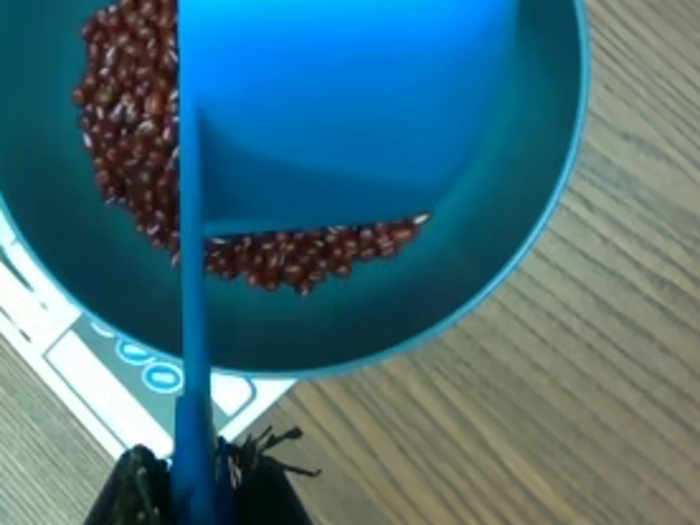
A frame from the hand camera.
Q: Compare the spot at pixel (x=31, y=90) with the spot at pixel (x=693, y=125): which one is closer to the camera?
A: the spot at pixel (x=31, y=90)
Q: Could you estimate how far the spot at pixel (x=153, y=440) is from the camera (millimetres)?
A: about 311 mm
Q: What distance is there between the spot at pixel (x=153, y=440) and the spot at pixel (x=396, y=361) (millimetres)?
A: about 98 mm
